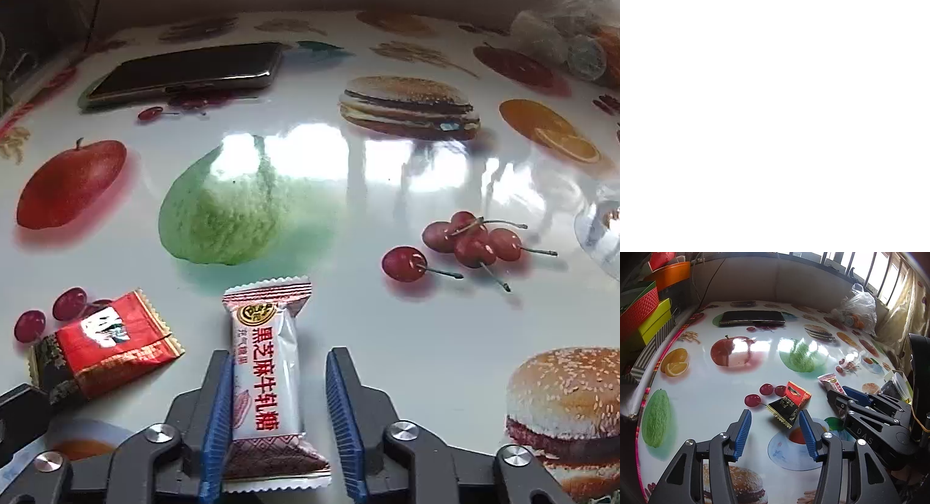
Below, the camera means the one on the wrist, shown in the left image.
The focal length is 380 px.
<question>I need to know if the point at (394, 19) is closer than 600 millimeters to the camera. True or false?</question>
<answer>true</answer>
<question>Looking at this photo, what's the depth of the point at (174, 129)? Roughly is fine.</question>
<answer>about 224 millimeters</answer>
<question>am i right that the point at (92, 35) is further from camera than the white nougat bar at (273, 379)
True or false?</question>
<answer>true</answer>
